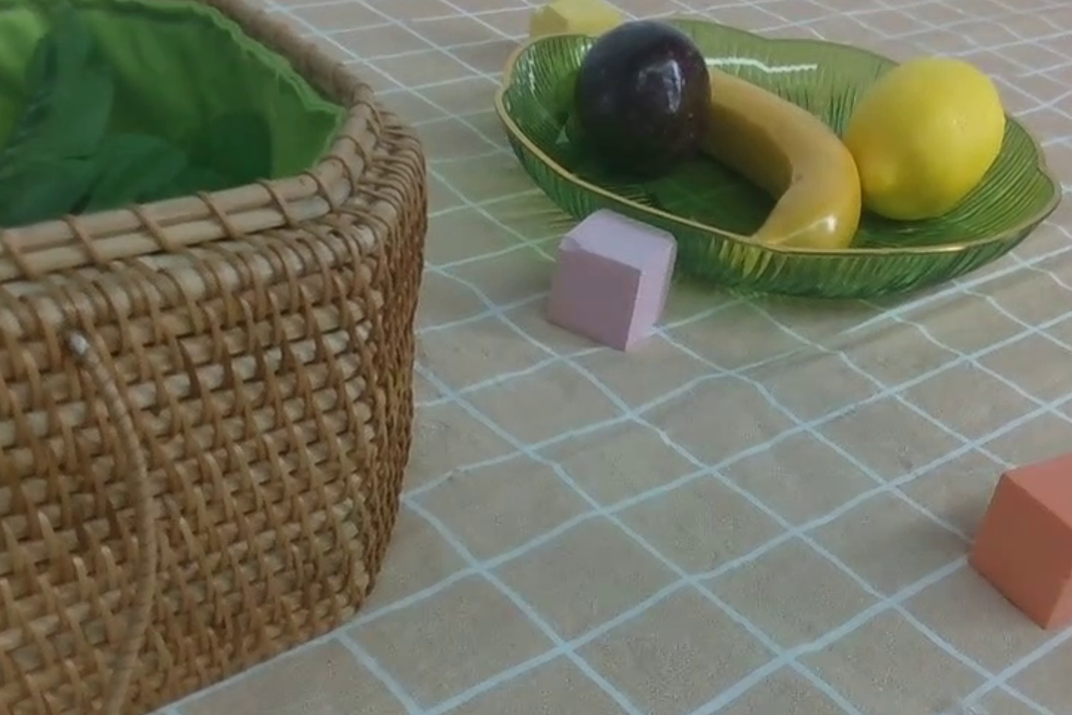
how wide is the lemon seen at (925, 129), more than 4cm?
yes

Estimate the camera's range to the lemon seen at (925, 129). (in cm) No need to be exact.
I'd say 59cm.

